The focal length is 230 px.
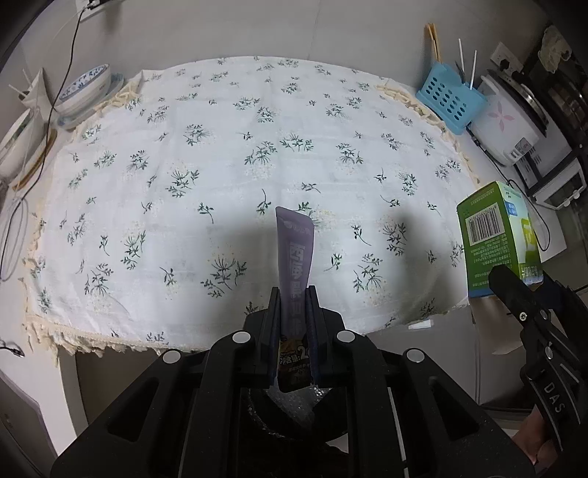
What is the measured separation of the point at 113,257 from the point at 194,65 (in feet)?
1.483

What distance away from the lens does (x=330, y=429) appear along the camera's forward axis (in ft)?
1.170

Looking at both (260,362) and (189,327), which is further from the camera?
(189,327)

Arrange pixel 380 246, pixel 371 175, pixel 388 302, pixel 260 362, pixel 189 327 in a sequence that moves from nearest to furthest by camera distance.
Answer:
pixel 260 362, pixel 189 327, pixel 388 302, pixel 380 246, pixel 371 175

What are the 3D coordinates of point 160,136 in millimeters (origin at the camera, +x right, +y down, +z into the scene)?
(-200, -159, 273)

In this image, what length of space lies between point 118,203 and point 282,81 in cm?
36.3

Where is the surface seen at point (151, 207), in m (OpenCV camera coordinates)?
(-0.167, -0.040, 0.230)

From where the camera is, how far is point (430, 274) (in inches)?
9.82

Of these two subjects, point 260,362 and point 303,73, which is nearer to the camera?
point 260,362

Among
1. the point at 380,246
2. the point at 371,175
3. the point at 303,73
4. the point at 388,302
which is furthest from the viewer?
the point at 303,73

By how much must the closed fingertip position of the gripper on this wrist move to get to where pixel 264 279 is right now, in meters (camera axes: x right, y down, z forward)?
(-0.027, 0.003, 0.090)

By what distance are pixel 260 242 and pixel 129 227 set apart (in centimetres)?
16.2

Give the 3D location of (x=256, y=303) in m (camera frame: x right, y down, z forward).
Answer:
(-0.034, 0.059, 0.211)

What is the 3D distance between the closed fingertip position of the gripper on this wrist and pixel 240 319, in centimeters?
9.6

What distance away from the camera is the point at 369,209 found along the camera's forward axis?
0.272 meters

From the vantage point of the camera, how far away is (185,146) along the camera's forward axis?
27.1 centimetres

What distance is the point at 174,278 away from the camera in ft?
0.683

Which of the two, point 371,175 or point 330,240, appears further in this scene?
point 371,175

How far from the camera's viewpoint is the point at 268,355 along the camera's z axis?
0.071 m

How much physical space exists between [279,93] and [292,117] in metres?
0.081

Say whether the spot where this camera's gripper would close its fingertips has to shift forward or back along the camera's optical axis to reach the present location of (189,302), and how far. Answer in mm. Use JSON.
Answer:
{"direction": "forward", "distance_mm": 72}

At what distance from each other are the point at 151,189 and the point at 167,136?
0.318 ft

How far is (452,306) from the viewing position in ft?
0.792

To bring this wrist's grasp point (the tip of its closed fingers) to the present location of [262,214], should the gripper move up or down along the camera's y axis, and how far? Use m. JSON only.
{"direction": "up", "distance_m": 0.065}

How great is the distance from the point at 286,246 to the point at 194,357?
0.074m

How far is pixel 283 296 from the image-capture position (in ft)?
0.374

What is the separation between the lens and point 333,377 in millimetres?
63
